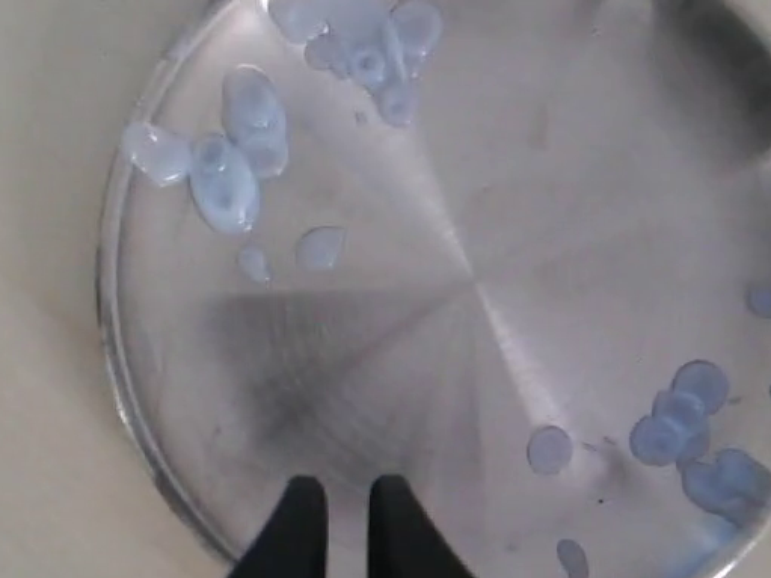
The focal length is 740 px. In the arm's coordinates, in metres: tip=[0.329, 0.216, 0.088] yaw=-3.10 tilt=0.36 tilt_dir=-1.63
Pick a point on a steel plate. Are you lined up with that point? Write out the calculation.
Steel plate: pixel (483, 289)
Where the gripper would land: (339, 444)
Offset right in the image ≈ 0.040 m
Offset up in the image ≈ 0.044 m
Image right, in the arm's axes = (cos(yaw), sin(yaw)) = (cos(-3.10), sin(-3.10)) = (-0.999, -0.042)
Image up, in the arm's axes = (-sin(yaw), cos(yaw)) = (0.042, -0.999)
Move = offset right · image right + offset up · image up = 0.040 · (-0.999, -0.042) + 0.044 · (0.042, -0.999) = (-0.038, -0.046) m
Goal = tip + move = (0.329, 0.216) + (-0.038, -0.046) = (0.291, 0.170) m
Distance to move = √((-0.038)² + (-0.046)²) = 0.060 m
Lined up (within 0.02 m)? 0.060 ≥ 0.02, so no
